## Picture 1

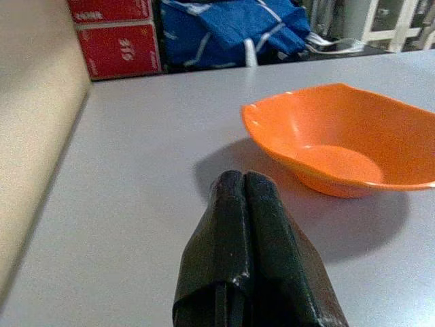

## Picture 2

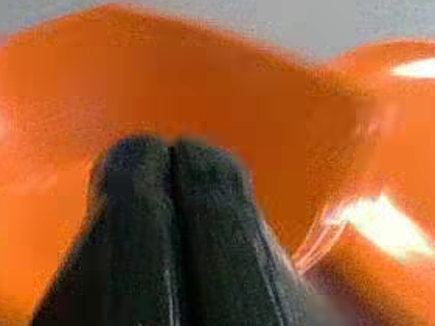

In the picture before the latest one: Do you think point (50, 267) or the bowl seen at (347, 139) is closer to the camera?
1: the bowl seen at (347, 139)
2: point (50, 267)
2
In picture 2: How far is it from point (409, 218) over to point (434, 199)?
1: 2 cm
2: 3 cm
1
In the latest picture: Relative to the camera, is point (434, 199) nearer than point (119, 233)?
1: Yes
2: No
2
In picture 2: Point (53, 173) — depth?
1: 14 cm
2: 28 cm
2
